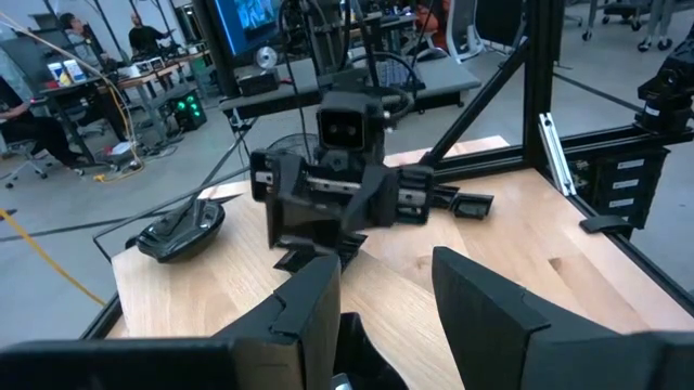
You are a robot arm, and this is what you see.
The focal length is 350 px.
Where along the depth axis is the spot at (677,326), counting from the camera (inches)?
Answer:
13.7 in
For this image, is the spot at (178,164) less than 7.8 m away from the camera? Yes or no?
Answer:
yes
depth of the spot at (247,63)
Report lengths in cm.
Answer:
106.0 cm
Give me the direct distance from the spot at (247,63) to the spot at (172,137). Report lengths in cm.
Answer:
364.0 cm
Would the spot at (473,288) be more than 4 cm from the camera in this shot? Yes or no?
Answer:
yes
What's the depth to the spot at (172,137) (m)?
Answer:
4.195 m
